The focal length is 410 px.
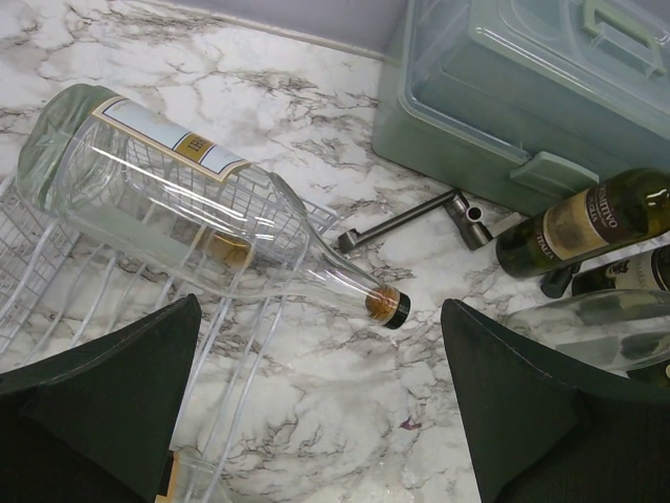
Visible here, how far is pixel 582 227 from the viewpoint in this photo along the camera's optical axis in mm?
441

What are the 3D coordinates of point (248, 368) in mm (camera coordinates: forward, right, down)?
(401, -88, 109)

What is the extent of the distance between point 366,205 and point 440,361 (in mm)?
206

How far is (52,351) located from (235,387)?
158mm

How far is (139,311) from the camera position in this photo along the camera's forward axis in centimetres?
38.0

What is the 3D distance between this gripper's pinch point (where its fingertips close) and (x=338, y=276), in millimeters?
144

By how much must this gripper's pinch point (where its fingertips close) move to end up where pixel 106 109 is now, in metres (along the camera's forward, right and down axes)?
(0.082, -0.125, -0.102)

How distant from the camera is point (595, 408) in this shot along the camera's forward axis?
62 millimetres

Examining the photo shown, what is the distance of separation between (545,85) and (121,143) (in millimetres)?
378

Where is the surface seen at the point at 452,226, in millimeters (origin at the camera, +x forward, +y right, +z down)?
(551, 154, -40)

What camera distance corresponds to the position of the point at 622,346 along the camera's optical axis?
408 mm

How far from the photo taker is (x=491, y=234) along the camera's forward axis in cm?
54.3

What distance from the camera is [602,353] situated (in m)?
0.42

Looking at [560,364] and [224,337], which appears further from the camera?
[224,337]

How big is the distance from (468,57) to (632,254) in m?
0.50

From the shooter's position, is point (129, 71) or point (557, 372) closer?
point (557, 372)

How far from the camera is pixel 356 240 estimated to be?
460mm

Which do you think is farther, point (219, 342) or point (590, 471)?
point (219, 342)

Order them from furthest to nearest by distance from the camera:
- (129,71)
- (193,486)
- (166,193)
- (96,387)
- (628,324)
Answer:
1. (129,71)
2. (628,324)
3. (193,486)
4. (166,193)
5. (96,387)

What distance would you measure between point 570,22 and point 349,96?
26.4 centimetres

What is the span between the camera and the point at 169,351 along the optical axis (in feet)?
0.40

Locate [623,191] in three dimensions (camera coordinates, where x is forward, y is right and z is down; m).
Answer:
(0.408, 0.286, -0.066)

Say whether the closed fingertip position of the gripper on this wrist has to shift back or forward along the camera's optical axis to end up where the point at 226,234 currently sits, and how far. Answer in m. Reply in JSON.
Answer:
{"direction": "forward", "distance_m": 0.128}

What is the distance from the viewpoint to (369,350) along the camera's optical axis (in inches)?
17.82

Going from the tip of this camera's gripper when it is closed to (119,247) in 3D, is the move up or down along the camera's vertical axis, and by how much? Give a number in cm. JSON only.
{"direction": "up", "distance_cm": 2.5}

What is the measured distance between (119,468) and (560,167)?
0.50 metres

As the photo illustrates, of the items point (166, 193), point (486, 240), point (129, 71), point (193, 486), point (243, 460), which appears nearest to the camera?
point (166, 193)
